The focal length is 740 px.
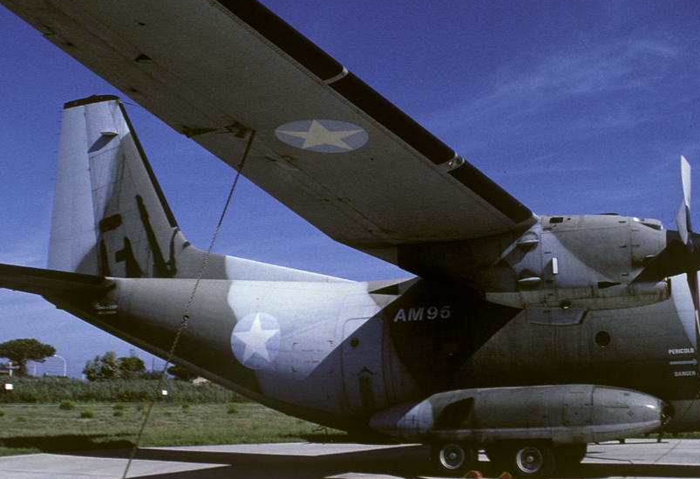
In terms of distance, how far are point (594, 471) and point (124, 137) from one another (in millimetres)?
11779

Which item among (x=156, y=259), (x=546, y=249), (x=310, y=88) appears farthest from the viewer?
(x=156, y=259)

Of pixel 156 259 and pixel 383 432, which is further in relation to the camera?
pixel 156 259

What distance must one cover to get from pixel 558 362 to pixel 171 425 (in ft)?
58.3

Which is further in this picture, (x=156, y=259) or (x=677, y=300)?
(x=156, y=259)

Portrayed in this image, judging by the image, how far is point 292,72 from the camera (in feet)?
27.3

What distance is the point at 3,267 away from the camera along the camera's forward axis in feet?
39.7

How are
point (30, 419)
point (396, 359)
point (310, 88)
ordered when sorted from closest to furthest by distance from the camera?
point (310, 88) < point (396, 359) < point (30, 419)

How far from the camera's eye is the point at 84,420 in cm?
2808

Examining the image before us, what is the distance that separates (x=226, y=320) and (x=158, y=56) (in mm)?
7104

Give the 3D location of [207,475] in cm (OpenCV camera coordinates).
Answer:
(-238, 399, 1298)

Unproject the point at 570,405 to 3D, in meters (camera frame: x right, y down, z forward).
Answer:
(3.43, 2.57, 11.29)

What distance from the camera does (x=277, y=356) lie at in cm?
1415

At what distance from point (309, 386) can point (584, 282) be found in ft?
18.7

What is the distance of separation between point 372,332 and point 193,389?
5299cm

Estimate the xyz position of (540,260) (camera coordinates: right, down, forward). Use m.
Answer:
(2.90, 0.32, 11.07)

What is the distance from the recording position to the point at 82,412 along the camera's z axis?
3388 centimetres

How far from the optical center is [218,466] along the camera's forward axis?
14333 millimetres

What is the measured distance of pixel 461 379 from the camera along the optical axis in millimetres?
12514

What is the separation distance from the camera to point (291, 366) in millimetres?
14058

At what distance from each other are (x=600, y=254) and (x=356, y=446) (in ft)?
36.7

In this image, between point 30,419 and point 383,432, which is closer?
point 383,432

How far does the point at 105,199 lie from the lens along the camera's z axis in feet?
53.9
